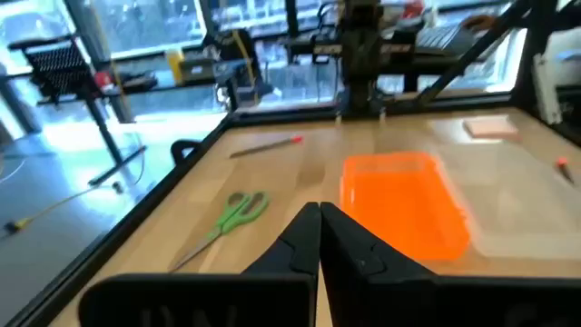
Q1. How much more forward travel do the fingers need to be level with the green-handled scissors seen at column 245, row 207?
A. 155 mm
B. 225 mm
C. 326 mm
A1. C. 326 mm

Q2. How far forward, along the gripper's axis, is the orange lid seen at column 396, row 196 from the tips of the jaws?
A. 159 mm
B. 298 mm
C. 85 mm
A2. B. 298 mm

Q3. The green-handled scissors seen at column 245, row 207, left or right of the fingertips, and how much?
A. right 88 mm
B. left 88 mm
A3. B. left 88 mm

Q4. Should the TCP slide left or right to align with the orange lid seen at column 396, row 196?
A. right
B. left
A4. A. right

